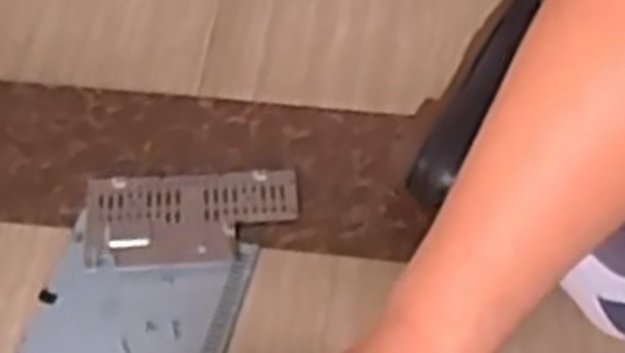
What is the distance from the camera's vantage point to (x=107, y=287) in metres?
0.863

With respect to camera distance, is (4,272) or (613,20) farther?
(4,272)

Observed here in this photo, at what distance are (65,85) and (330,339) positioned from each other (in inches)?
14.08

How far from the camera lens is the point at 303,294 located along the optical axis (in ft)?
2.838

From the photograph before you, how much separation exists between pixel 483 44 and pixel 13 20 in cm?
45.1

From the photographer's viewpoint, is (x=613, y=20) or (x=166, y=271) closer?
(x=613, y=20)

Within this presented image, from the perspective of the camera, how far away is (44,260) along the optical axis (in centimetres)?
89.0

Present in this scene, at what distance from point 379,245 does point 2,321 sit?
315mm

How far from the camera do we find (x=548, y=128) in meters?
0.393

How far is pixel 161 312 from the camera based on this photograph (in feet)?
2.800

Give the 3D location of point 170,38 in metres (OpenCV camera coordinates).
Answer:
(-0.134, -0.129, 1.023)

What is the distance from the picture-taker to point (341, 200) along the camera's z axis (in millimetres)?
916

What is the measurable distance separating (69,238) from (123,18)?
0.246 metres

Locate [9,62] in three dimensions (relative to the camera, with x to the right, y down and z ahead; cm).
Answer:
(-28.2, -10.6, 101.2)

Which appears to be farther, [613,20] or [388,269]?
[388,269]

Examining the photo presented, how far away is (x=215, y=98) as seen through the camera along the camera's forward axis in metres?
0.985

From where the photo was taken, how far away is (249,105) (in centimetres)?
98.1

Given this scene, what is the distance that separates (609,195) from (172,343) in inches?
20.18

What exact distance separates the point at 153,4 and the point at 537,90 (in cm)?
70.4

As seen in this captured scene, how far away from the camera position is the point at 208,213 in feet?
2.963

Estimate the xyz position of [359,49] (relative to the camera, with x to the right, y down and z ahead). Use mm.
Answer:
(44, -118, 1022)
